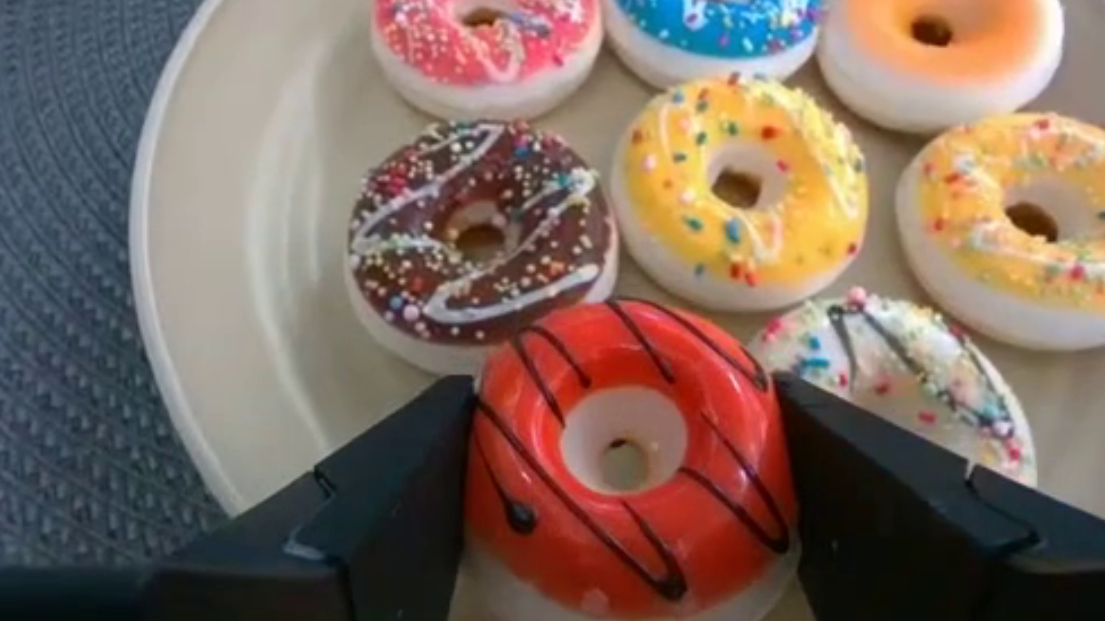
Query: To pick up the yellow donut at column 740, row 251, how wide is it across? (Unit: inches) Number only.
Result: 1.9
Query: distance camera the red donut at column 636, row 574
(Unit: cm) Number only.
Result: 8.5
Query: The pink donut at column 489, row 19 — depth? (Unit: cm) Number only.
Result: 15.7
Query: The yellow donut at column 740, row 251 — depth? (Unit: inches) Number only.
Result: 5.1
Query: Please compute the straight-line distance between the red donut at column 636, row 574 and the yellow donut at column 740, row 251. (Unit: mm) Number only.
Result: 63
